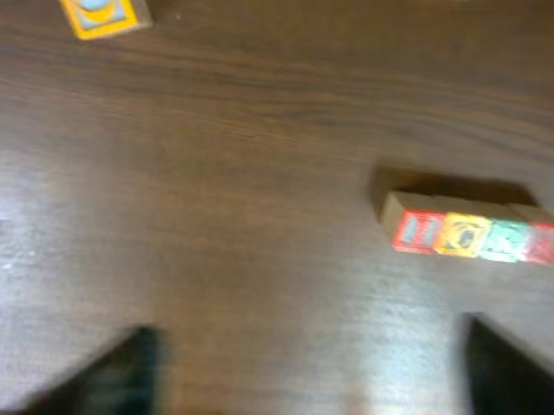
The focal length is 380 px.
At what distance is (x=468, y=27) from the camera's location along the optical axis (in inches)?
8.57

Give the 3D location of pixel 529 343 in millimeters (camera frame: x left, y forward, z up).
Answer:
(-229, 331, -124)

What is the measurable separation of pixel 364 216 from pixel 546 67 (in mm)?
148

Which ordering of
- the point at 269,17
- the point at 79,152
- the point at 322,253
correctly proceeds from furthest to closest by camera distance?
the point at 322,253, the point at 79,152, the point at 269,17

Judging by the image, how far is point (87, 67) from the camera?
0.734 feet

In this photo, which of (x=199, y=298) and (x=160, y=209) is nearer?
(x=160, y=209)

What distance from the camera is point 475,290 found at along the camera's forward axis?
0.304 meters

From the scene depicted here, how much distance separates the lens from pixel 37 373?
0.328 metres

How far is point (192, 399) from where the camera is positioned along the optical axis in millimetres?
348

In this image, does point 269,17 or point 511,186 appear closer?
point 269,17

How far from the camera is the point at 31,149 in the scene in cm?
24.4

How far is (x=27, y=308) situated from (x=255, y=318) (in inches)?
6.80

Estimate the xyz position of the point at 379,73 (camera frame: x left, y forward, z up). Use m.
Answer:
(-0.062, 0.228, 0.081)

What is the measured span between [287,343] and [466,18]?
269 millimetres

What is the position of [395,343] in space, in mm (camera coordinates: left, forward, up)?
(-104, 327, -119)

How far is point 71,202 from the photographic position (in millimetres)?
260

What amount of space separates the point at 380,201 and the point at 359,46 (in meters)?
0.104

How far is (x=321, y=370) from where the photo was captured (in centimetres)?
33.7

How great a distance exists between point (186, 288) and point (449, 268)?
0.672 feet

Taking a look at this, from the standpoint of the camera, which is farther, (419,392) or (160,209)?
(419,392)

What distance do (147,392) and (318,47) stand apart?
19.6 centimetres

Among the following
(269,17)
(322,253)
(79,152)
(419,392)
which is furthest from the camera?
(419,392)

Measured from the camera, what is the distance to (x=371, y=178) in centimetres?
25.8
